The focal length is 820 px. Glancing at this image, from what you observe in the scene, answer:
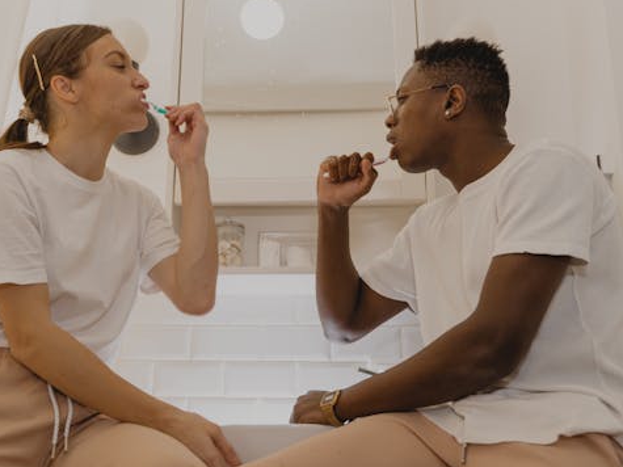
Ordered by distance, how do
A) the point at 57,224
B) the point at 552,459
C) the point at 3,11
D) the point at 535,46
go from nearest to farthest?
the point at 552,459, the point at 57,224, the point at 3,11, the point at 535,46

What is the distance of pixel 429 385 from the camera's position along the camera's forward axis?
3.65 ft

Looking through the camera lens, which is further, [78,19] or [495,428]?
[78,19]

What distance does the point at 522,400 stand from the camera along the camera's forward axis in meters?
1.07

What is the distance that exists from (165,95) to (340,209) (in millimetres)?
646

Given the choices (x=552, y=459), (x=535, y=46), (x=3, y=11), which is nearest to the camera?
(x=552, y=459)

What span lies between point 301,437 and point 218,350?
55 centimetres

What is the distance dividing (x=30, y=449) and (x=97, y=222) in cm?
36

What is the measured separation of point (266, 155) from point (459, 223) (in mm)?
643

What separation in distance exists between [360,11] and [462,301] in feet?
3.04

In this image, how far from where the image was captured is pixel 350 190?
5.08ft

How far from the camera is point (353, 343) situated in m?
1.68

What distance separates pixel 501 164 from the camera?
50.4 inches

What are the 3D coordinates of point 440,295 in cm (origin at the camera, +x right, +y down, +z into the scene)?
(20, 10, 128)

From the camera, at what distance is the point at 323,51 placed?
1.88 m

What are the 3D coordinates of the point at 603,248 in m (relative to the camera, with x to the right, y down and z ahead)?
(0.41, 0.02, 1.15)

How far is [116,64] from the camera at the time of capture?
1.36 m

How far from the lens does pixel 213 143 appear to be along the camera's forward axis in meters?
1.84

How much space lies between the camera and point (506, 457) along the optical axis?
1024 mm

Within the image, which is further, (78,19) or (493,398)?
(78,19)

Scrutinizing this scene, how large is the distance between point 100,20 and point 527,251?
138 cm

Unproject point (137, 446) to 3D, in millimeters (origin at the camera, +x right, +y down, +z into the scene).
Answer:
(-211, 257, 1001)
